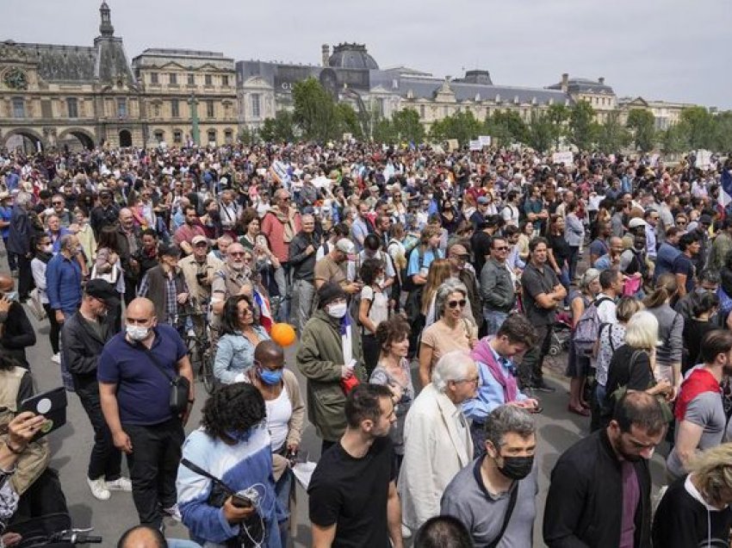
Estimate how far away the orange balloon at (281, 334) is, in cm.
485.9
